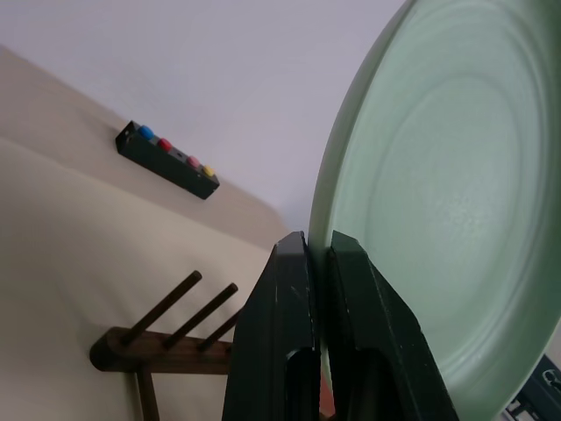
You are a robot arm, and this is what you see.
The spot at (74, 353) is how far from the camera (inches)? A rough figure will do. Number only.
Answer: 9
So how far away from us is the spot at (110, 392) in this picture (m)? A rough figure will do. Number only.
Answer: 0.22
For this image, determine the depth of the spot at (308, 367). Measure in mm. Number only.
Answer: 62
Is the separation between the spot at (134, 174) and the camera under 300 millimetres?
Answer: nope
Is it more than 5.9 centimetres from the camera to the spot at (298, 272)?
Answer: yep
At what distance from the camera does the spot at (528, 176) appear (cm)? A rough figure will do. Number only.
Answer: 18
